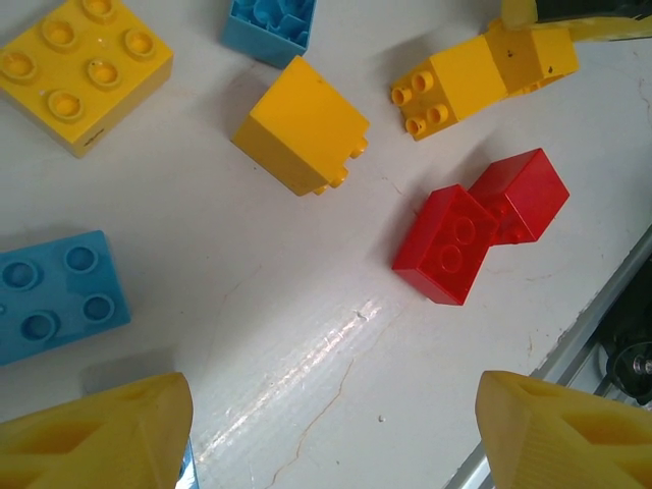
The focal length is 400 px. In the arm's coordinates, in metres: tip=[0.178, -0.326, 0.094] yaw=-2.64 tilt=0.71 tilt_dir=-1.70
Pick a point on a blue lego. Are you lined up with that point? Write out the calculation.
Blue lego: at (56, 295)
Where the gripper would land if it went straight down: (247, 349)
Error right in the picture ≈ -0.064 m
Error up in the picture ≈ 0.024 m
Picture right, in the arm's axes = (cos(yaw), sin(yaw)) = (cos(-2.64), sin(-2.64)) = (-0.877, -0.481)
Picture up, in the arm's axes = (-sin(yaw), cos(yaw)) = (0.481, -0.877)
Move = error right * picture right + error up * picture up = -0.064 * (-0.877, -0.481) + 0.024 * (0.481, -0.877) = (0.068, 0.010) m
Goal = tip + move = (0.178, -0.326) + (0.068, 0.010) = (0.246, -0.316) m
Distance to move = sqrt(0.068^2 + 0.010^2) = 0.069 m
Lined up (within 0.02 m)? 0.069 >= 0.02, so no
